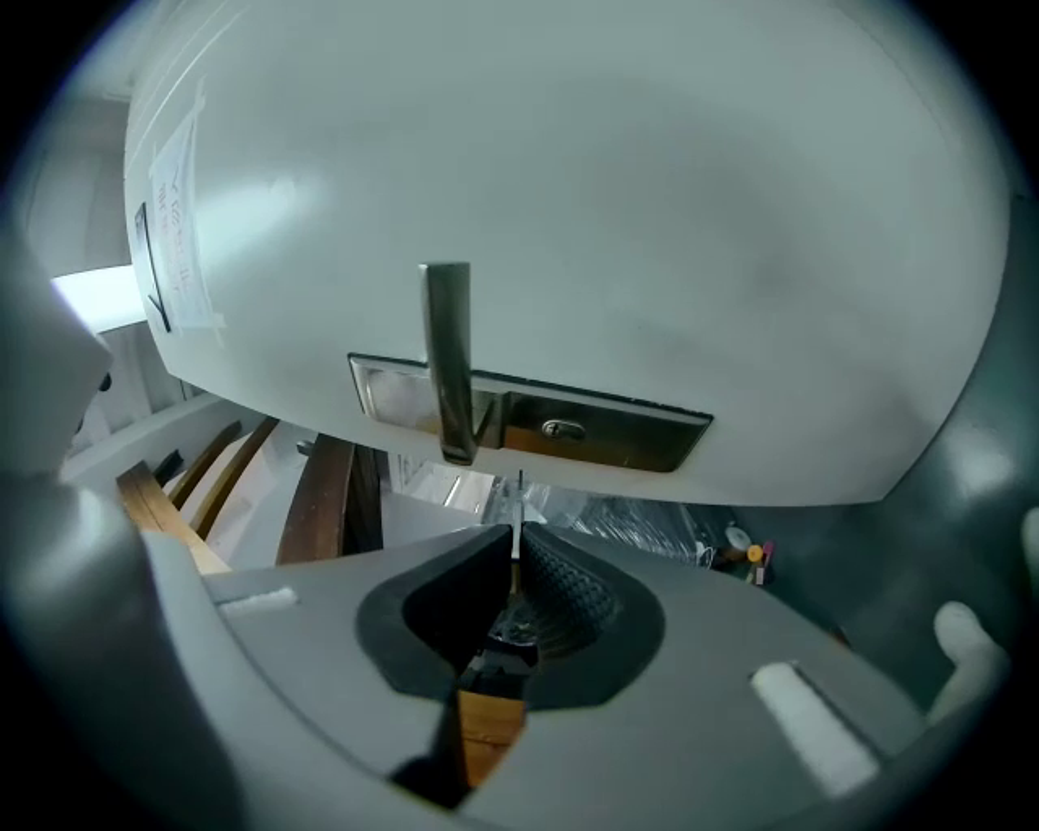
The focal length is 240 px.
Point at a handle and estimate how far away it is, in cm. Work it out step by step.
Location: (447, 361)
Edge pixels: (429, 365), (470, 363)
Apparent size = sqrt((470 - 429)^2 + (365 - 363)^2) = 41 px
True size: about 2.1 cm
Depth = focal length * true size / apparent size = 240 * 2.1 / 41 = 12.3 cm
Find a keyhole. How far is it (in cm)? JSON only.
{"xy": [564, 430], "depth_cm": 19.7}
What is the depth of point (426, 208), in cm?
11.9
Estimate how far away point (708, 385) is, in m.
0.16
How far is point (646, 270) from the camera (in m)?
0.12
